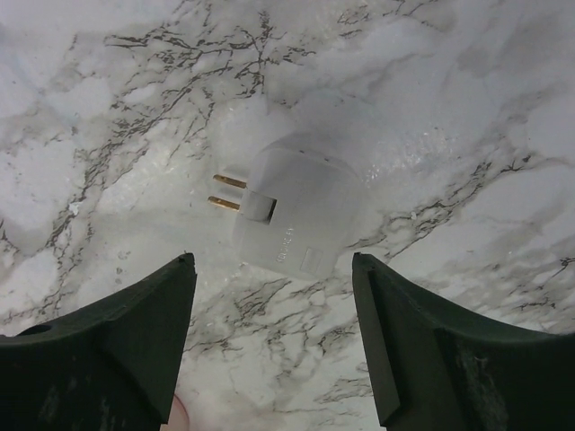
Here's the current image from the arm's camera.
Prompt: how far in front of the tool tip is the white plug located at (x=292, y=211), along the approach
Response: Something like 3.6 centimeters.

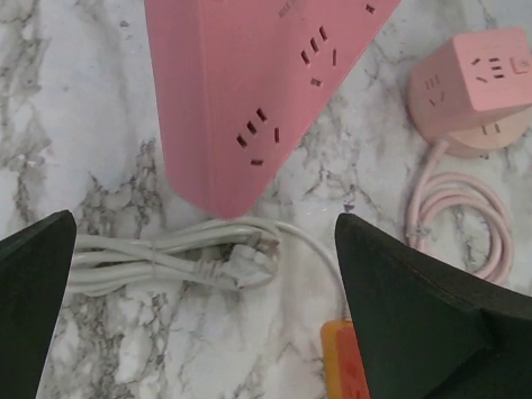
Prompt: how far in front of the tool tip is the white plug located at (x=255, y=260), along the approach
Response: Something like 6.4 centimeters.

